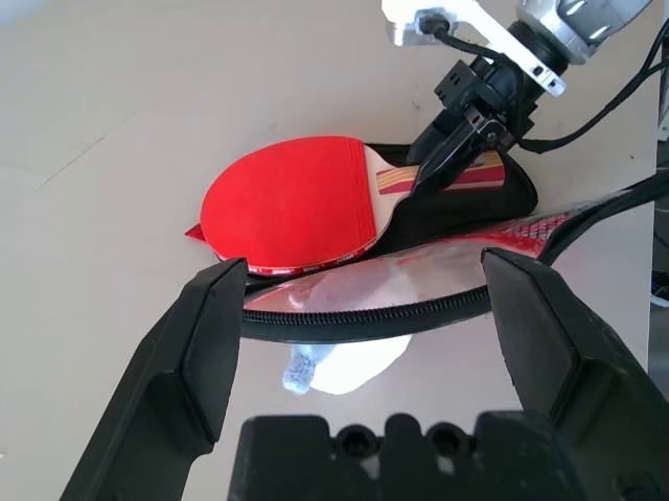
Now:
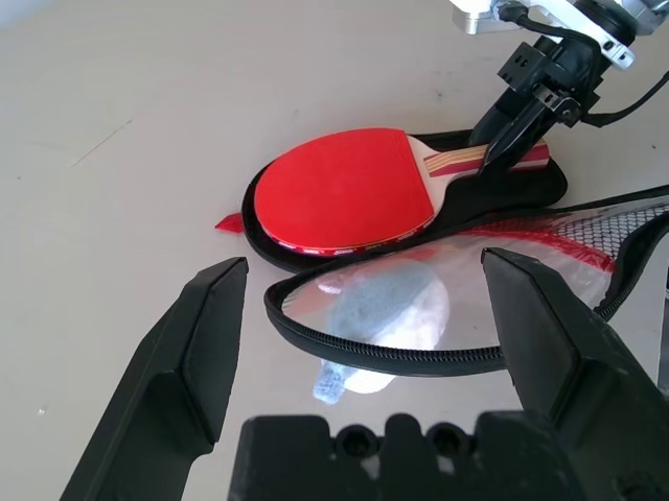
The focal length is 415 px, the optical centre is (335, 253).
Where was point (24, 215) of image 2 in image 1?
out of view
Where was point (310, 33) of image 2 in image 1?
[281, 52]
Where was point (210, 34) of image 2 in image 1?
[182, 53]
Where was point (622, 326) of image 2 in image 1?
hidden
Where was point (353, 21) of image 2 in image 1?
[323, 40]
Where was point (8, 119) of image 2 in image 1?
out of view
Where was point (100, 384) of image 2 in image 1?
[65, 406]
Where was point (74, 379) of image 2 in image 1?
[37, 402]
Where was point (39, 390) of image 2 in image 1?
out of view
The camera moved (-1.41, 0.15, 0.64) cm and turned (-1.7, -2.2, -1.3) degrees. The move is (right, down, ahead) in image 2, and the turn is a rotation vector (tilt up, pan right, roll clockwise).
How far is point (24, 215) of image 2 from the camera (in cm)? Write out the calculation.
In image 1: out of view, so can't triangulate
Depth by eye ≈ 41.5 cm
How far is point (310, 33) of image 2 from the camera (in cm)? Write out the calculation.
In image 1: (281, 52)
Lens distortion: small
With the camera's turn undone = (281, 52) rotated by (1.7, 2.2, 1.3) degrees = (301, 36)
Parallax in x = 301 - 310 = -9 px, too small to triangulate
Depth by eye ≈ 61.3 cm
